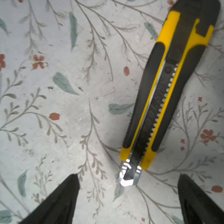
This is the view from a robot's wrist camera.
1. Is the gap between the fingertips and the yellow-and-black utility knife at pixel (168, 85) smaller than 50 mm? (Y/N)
N.
